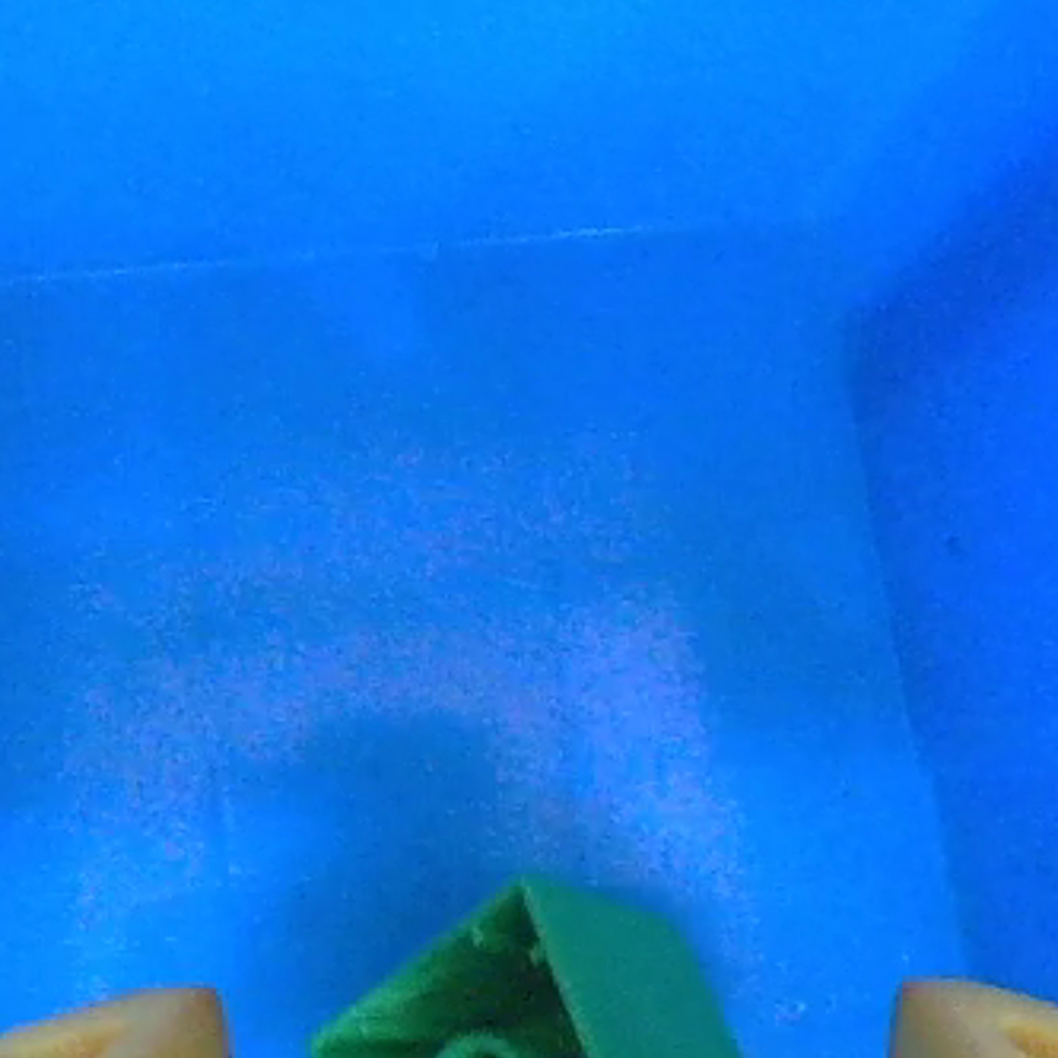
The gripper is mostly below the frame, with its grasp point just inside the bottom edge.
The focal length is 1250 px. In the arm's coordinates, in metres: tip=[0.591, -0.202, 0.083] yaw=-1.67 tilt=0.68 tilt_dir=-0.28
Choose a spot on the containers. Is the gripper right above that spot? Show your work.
Containers: pixel (300, 138)
Spot straight below the gripper: (507, 1004)
Offset right in the image ≈ -0.024 m
Offset up in the image ≈ 0.086 m
Image right, in the arm's axes = (cos(yaw), sin(yaw)) = (cos(-1.67), sin(-1.67)) = (-0.099, -0.995)
Image up, in the arm's axes = (-sin(yaw), cos(yaw)) = (0.995, -0.099)
Move = offset right · image right + offset up · image up = -0.024 · (-0.099, -0.995) + 0.086 · (0.995, -0.099) = (0.088, 0.015) m
New position = tip + move = (0.591, -0.202) + (0.088, 0.015) = (0.679, -0.187) m
Length of the move = √(0.088² + 0.015²) = 0.089 m
Lined up (within 0.02 m)? 0.089 ≥ 0.02, so no
